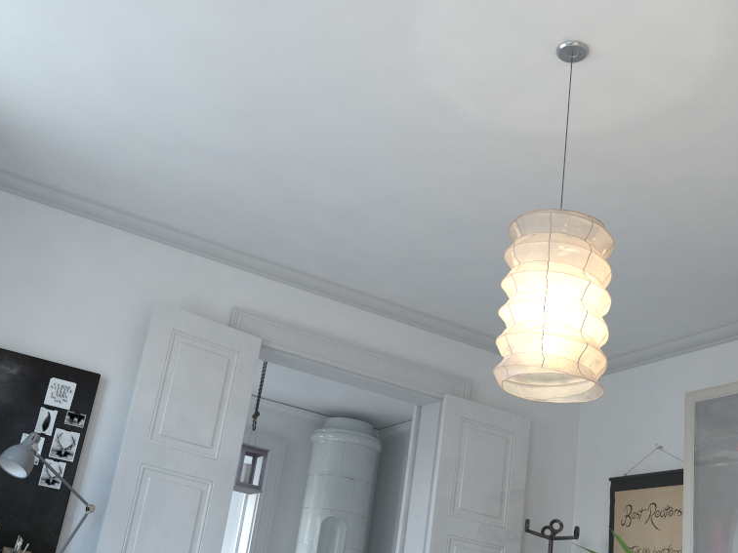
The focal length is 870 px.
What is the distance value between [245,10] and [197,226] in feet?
6.24

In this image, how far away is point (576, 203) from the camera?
13.2 feet

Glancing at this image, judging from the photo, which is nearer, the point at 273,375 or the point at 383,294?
the point at 383,294

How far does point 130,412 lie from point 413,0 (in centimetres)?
255

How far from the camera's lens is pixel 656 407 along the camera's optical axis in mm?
5418

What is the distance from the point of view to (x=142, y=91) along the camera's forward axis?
3.66 m

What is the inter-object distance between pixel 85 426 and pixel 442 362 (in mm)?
2309

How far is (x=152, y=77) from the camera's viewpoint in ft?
11.7

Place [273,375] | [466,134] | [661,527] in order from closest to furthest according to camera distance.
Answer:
[466,134]
[661,527]
[273,375]

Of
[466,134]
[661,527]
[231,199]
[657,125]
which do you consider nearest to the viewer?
[657,125]

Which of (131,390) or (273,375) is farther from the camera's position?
(273,375)

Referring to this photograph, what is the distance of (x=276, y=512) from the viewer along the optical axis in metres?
7.92

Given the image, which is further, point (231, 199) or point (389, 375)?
point (389, 375)

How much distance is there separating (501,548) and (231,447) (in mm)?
1861

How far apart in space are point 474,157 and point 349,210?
0.84 meters

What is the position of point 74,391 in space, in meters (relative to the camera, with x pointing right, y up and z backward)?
(-1.51, -0.59, -4.38)

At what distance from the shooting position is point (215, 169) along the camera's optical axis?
13.7 feet

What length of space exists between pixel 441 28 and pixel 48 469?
2.83 meters

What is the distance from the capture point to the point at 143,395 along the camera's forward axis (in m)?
4.43

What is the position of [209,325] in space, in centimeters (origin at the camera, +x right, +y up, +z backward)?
(-89, -27, -477)

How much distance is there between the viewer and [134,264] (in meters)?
4.80

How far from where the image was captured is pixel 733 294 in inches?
183

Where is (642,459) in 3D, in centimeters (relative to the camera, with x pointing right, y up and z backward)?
(169, -113, -532)
